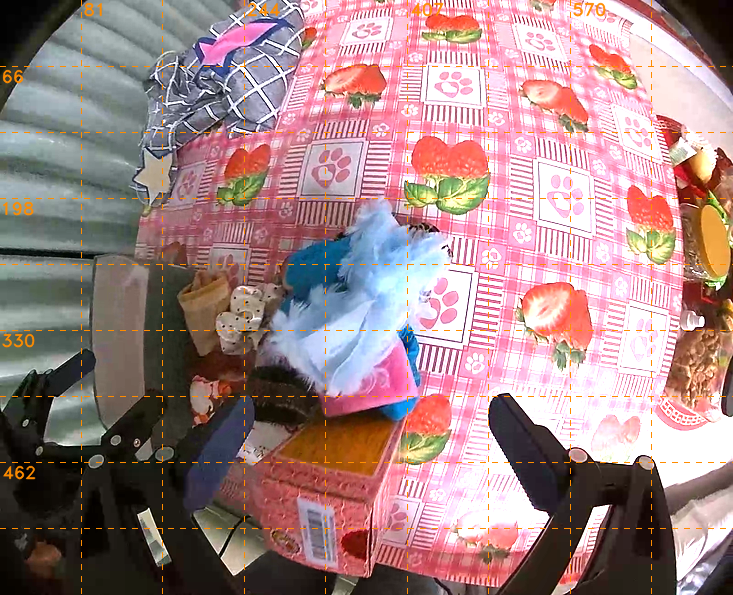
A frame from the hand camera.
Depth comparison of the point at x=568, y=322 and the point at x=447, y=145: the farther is the point at x=447, y=145.
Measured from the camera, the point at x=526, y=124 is 8.3 inches away.
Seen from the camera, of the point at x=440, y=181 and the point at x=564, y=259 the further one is the point at x=440, y=181.
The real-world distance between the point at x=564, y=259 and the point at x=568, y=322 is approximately 2.2 inches.
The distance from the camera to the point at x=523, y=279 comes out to 8.8 inches.
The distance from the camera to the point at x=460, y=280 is 9.6 inches.
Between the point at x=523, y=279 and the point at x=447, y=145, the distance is 6.0 inches.
